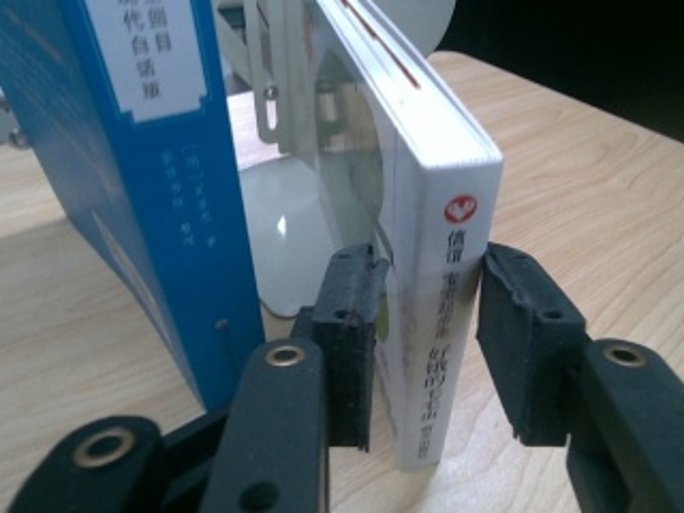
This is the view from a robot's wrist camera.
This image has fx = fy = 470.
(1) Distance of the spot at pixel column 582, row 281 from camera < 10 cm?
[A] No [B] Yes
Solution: A
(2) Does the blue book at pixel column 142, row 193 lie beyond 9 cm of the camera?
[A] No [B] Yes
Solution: B
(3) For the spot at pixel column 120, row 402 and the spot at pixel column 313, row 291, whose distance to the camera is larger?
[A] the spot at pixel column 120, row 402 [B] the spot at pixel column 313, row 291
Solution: B
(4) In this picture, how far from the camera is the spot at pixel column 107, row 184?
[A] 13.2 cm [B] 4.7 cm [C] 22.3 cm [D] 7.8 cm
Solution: A
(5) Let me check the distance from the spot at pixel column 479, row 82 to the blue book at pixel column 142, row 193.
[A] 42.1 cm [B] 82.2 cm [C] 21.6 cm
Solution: A
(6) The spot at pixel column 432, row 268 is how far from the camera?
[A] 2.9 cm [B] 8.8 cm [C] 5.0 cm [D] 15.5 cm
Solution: B
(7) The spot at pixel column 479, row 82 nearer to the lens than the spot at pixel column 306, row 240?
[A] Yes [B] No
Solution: B
